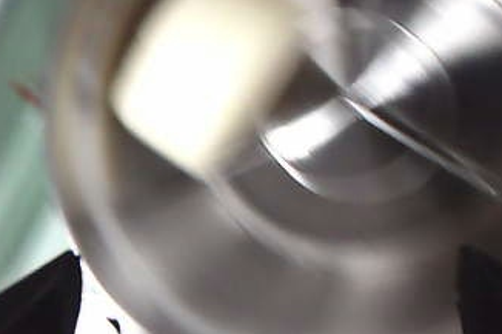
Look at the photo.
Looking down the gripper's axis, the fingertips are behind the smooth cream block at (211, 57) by 0.070 metres.
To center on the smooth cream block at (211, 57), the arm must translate left.
